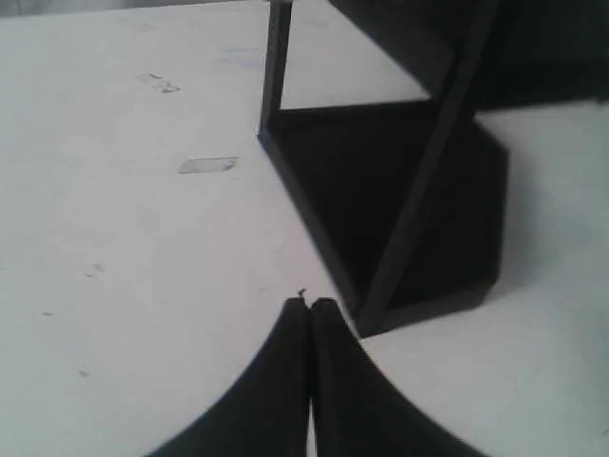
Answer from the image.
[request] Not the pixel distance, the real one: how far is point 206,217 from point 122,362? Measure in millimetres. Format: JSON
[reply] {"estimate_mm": 129}
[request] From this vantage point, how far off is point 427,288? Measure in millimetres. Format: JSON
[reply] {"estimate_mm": 303}
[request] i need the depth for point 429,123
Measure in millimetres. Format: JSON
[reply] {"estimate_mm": 483}
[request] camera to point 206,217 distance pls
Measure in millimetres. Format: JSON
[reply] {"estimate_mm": 355}
